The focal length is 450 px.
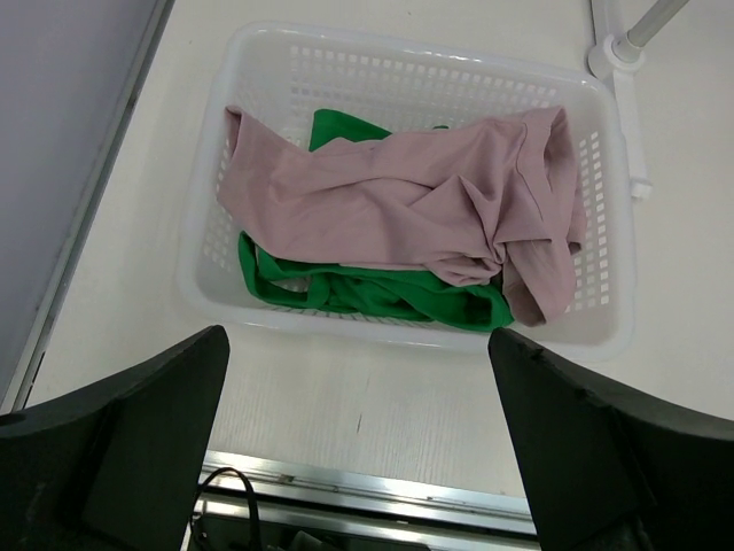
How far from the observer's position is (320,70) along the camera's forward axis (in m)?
0.409

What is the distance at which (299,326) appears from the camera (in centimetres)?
31.3

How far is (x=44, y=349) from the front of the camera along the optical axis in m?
0.390

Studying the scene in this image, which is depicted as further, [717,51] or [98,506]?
[717,51]

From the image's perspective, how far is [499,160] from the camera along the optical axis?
1.241 feet

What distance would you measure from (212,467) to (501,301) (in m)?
0.280

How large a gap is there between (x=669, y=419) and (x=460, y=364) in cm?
35.8

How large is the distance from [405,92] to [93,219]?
1.062 ft

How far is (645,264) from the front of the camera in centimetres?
47.6

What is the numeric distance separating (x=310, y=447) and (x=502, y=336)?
0.970ft

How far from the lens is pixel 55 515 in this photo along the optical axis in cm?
6.6

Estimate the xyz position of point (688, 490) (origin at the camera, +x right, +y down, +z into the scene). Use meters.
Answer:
(0.044, 0.029, 0.060)

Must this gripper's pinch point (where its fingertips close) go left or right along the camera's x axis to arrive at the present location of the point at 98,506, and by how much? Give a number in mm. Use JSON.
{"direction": "left", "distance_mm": 44}

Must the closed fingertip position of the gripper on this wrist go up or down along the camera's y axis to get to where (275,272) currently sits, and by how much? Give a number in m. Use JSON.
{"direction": "up", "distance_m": 0.025}

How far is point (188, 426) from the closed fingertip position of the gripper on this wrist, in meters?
0.060

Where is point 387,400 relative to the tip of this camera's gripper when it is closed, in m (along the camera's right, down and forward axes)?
(0.019, 0.090, 0.259)

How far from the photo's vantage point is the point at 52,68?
1.300ft

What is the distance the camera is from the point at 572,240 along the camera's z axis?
0.386 m

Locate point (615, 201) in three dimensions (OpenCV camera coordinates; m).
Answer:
(0.207, -0.066, 0.373)

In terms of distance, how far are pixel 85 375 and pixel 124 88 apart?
1.022 ft

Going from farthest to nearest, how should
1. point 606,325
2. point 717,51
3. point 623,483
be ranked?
point 717,51 → point 606,325 → point 623,483

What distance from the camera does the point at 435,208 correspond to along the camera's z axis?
1.168 feet

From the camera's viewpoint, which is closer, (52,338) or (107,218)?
(52,338)

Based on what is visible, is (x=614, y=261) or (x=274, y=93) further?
(x=274, y=93)

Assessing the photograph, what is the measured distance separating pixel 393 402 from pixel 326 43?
323 millimetres

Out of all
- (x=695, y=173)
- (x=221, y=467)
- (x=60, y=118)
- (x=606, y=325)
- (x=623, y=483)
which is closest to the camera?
(x=623, y=483)

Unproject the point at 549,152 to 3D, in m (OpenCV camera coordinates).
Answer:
(0.165, -0.116, 0.406)
